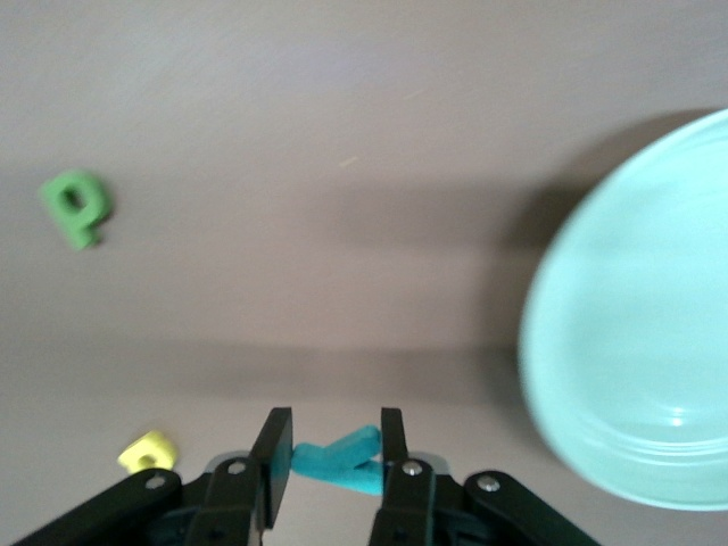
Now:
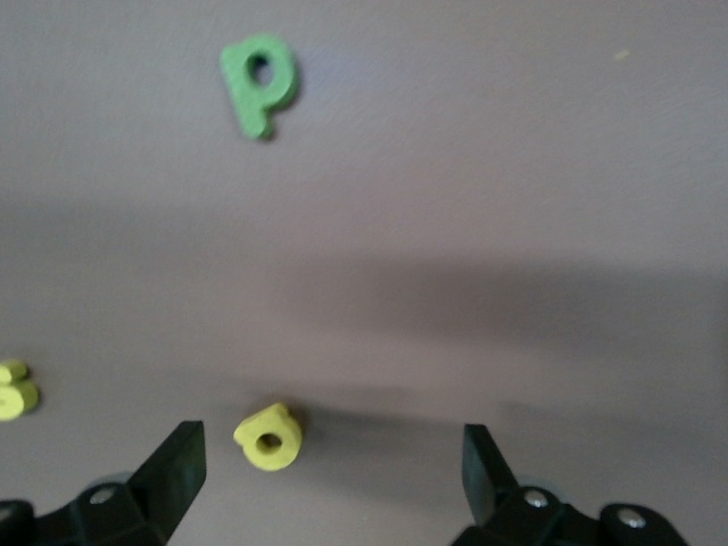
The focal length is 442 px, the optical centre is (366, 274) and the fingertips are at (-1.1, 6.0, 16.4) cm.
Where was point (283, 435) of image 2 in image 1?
[158, 454]
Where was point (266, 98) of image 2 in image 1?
[84, 219]
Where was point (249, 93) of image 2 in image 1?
[69, 219]
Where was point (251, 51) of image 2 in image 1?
[62, 188]
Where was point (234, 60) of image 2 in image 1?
[48, 198]
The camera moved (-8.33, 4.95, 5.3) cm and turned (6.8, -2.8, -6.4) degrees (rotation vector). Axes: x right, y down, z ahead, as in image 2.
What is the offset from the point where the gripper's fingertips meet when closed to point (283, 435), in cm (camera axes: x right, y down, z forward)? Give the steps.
Same point in image 1: (158, 454)
Lens distortion: small
With the camera's turn undone = (158, 454) rotated by (-6.8, 2.8, 6.4) degrees = (151, 489)
Parallax in x = 151 - 283 = -132 px
Pixels from centre = 151 - 366 = -215 px
Depth = (focal length * move right - pixels from centre * move ahead) / parallax = (442 * (-8.33) - (-215) * 5.3) / (-132) = (-3681.86 - (-1139.5)) / (-132) = -2542.36 / (-132) = 19.3 cm
Right of the camera = (x - centre x) * depth / focal length = (283 - 366) * 19.3 / 442 = -3.6 cm
Down from the camera = (y - centre y) * depth / focal length = (435 - 274) * 19.3 / 442 = 7.0 cm
Offset = (right, down, depth) - fingertips = (-3.6, 7.0, 19.3) - (-1.1, 6.0, 16.4) = (-2.5, 1.0, 2.9) cm
Between the fingers? no
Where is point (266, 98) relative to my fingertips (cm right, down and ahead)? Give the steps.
Same point in image 1: (84, 219)
Lens distortion: small
With the camera's turn undone = (84, 219) rotated by (-6.8, 2.8, 6.4) degrees = (121, 244)
Parallax in y = 244 - 98 = 146 px
Pixels from centre = 244 - 274 = -30 px
Depth = (focal length * move down - pixels from centre * move ahead) / parallax = (442 * 4.95 - (-30) * 5.3) / 146 = (2187.9 - (-159)) / 146 = 2346.9 / 146 = 16.1 cm
Right of the camera = (x - centre x) * depth / focal length = (266 - 366) * 16.1 / 442 = -3.6 cm
Down from the camera = (y - centre y) * depth / focal length = (98 - 274) * 16.1 / 442 = -6.4 cm
Offset = (right, down, depth) - fingertips = (-3.6, -6.4, 16.1) - (-1.1, 6.0, 16.4) = (-2.5, -12.4, -0.3) cm
Between the fingers? no
